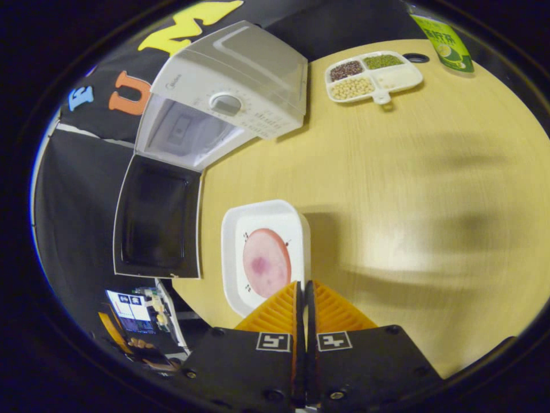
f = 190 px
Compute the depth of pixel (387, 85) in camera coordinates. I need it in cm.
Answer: 17.2cm.
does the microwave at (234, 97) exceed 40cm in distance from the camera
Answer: No.
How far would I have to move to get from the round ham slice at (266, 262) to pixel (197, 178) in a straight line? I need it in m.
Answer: 0.460m.
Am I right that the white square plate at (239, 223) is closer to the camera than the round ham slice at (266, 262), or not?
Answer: No.
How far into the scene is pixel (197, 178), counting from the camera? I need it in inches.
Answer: 21.6in.
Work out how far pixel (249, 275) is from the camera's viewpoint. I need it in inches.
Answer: 8.4in.
